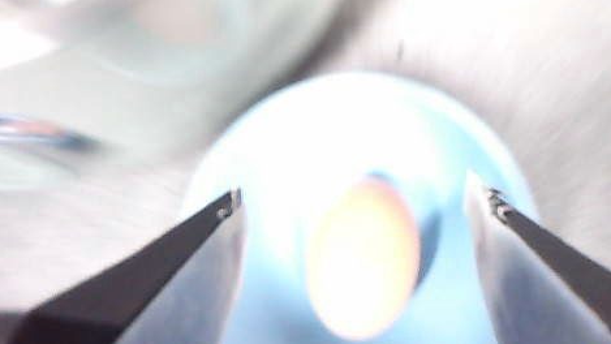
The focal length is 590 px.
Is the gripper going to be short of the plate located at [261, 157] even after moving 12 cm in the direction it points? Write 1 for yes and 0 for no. 0
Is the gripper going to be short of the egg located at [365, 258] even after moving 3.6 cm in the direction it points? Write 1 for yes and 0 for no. 1
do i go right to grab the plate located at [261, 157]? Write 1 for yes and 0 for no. 0
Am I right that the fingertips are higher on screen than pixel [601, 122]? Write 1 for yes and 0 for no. 0
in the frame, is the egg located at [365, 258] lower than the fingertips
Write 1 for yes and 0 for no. 1
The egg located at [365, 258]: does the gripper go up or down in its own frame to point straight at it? down
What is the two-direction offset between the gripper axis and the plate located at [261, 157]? 3.8 cm left / 3.1 cm down
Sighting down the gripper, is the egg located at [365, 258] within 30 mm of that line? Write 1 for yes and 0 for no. 0
